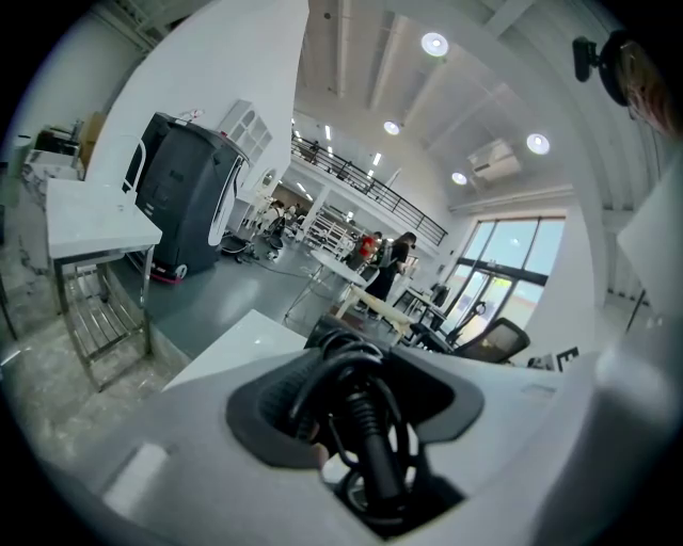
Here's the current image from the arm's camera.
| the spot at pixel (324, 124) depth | 4974 millimeters |
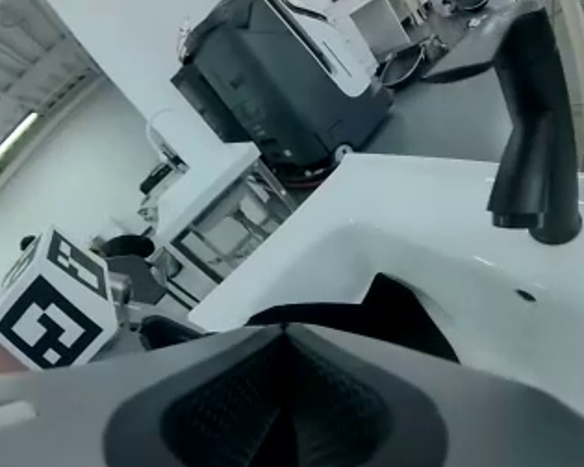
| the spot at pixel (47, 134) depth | 3509 millimeters |
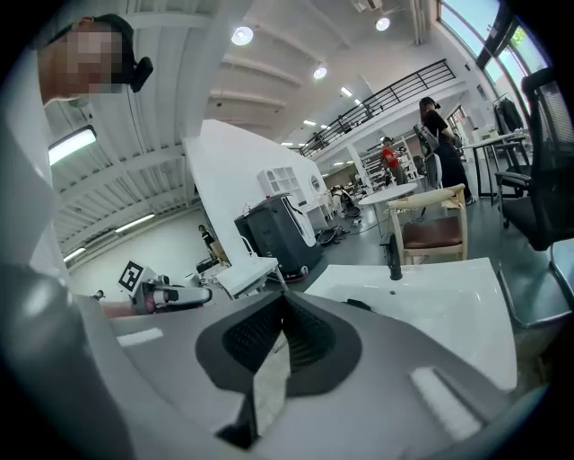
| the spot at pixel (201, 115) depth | 1272 millimeters |
